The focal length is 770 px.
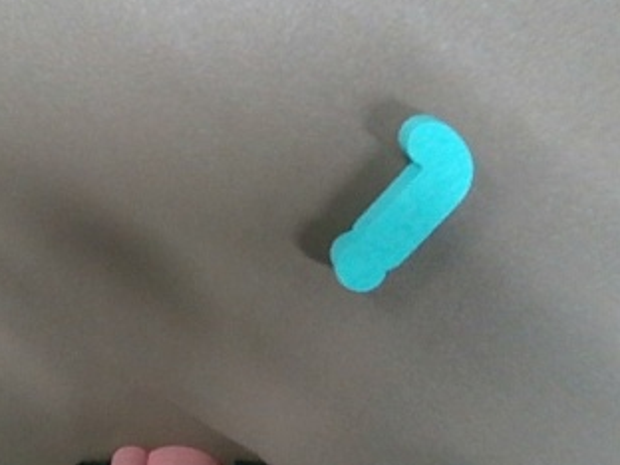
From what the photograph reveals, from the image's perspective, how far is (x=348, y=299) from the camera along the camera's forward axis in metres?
0.149

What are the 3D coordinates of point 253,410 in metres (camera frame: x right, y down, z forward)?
(-0.012, 0.035, 0.153)

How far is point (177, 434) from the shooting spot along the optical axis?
15.3cm

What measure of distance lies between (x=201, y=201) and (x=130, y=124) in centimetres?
1.9

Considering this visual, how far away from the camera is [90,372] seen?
147 mm

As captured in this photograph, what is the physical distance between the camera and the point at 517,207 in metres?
0.147

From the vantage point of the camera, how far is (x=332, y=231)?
0.145 metres

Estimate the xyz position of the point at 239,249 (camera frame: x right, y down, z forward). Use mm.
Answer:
(-13, 3, 144)

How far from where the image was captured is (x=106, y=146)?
0.446 ft

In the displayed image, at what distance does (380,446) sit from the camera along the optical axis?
15.8 centimetres

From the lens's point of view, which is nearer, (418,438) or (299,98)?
(299,98)

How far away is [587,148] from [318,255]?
0.170 ft

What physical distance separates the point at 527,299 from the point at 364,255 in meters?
0.035

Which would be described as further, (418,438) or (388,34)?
(418,438)

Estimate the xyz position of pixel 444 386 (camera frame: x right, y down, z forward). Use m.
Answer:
(0.026, 0.030, 0.155)

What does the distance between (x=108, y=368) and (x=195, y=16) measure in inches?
2.71

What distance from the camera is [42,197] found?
0.450 ft

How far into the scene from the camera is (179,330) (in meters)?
0.147

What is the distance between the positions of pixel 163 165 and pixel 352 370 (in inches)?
2.13
